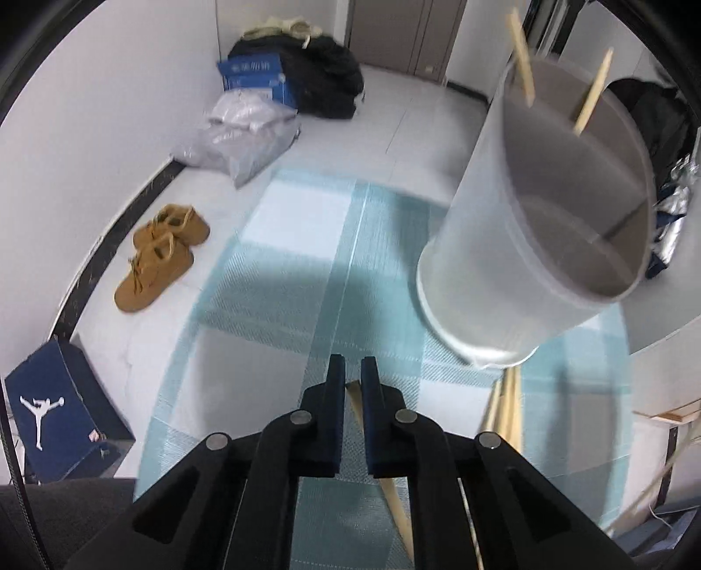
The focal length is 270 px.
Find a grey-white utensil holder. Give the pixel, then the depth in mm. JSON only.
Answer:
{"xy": [539, 246], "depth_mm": 83}

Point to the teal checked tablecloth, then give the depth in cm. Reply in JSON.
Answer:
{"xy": [281, 307], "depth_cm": 17.3}

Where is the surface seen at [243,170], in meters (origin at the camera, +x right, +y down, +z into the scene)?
(-0.336, -0.405, 0.739)

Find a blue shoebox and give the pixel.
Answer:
(57, 417)

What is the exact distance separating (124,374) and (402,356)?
0.698 meters

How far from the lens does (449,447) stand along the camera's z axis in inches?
2.50

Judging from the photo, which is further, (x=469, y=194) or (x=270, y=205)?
(x=270, y=205)

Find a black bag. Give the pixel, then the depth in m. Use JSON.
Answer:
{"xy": [324, 83], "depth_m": 0.823}

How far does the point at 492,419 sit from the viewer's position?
5.99 inches

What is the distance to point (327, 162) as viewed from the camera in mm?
889

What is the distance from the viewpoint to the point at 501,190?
3.30 inches

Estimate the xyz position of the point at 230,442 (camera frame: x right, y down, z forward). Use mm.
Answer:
(-35, 42, 66)

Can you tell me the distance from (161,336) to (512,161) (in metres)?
0.722

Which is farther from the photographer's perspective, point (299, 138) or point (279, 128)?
point (299, 138)

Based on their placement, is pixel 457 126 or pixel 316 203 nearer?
pixel 316 203

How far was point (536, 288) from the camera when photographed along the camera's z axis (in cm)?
9.2

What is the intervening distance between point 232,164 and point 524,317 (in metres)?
0.860

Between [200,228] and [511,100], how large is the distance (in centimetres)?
75.7

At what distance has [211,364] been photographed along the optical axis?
14.9 cm

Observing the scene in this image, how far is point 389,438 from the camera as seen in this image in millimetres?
71

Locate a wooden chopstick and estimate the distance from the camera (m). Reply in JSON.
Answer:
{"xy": [393, 500], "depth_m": 0.125}

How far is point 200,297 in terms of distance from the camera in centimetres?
16.7
